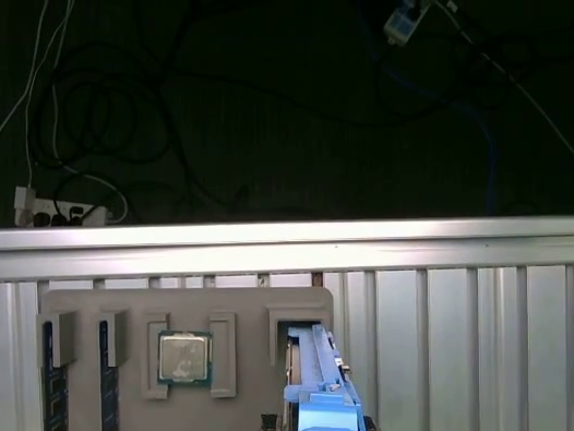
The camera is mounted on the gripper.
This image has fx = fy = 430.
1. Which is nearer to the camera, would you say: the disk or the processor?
The nearer one is the disk.
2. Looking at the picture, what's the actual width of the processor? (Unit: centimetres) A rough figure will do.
I'd put it at 4 centimetres.
